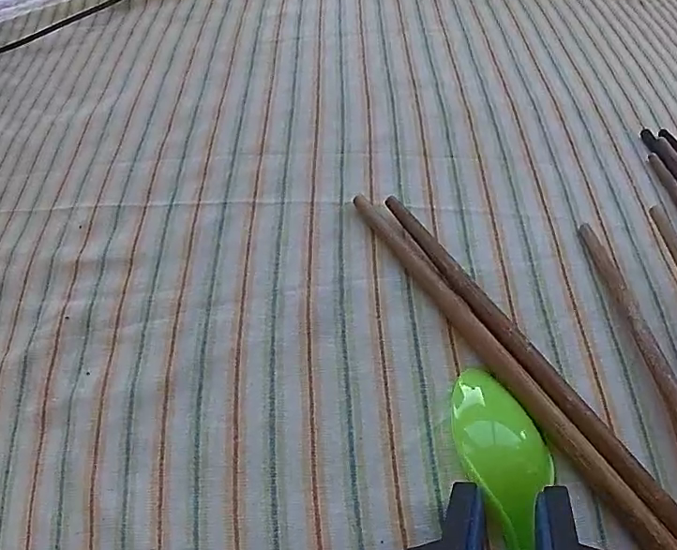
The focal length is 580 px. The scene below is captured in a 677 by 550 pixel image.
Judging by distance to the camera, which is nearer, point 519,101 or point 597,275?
point 597,275

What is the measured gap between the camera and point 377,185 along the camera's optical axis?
0.18m

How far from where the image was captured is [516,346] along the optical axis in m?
0.14

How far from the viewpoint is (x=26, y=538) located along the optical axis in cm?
11.8

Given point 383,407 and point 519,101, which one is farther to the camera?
point 519,101

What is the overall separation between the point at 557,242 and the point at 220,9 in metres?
0.21

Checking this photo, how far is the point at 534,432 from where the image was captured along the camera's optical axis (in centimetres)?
12.3

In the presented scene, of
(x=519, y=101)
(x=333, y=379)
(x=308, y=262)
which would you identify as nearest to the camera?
(x=333, y=379)

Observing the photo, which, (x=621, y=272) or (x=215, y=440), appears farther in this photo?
(x=621, y=272)

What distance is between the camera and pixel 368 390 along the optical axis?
14.0cm

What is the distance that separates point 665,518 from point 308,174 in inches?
5.77

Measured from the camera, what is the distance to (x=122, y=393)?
0.463 ft

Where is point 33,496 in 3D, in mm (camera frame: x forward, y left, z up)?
(124, 81, -50)

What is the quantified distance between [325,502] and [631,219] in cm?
13.4

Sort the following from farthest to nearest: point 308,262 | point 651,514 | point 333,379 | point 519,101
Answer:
1. point 519,101
2. point 308,262
3. point 333,379
4. point 651,514

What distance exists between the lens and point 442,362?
0.14 meters

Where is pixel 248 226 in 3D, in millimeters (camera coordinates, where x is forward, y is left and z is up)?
(175, 28, 15)

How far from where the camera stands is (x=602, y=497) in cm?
11.7

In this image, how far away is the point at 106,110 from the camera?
0.717ft

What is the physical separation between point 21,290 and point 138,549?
0.09 meters

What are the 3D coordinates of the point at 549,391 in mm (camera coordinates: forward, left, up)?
(135, -52, -29)

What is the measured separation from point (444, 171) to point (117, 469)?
13.4 centimetres

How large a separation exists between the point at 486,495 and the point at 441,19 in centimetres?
22.6
